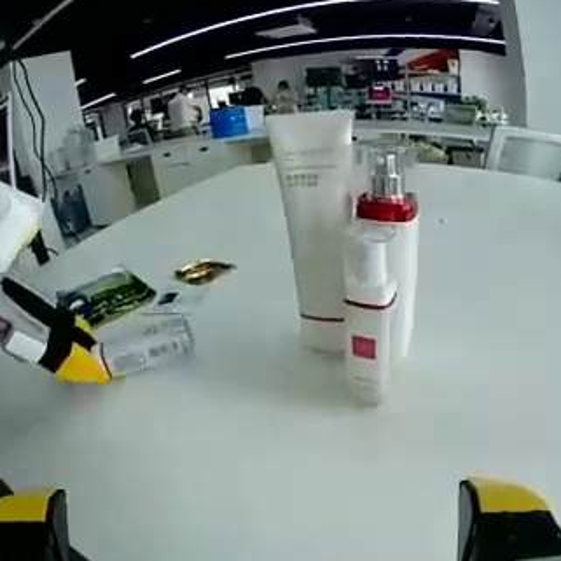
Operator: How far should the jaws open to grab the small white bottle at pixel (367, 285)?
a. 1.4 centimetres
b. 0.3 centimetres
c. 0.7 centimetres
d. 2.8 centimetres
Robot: d. 2.8 centimetres
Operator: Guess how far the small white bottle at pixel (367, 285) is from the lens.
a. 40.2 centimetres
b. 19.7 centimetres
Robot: b. 19.7 centimetres
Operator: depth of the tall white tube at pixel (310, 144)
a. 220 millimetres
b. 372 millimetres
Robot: a. 220 millimetres
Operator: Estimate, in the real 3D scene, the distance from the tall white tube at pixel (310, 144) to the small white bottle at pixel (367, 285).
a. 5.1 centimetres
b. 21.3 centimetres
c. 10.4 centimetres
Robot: c. 10.4 centimetres
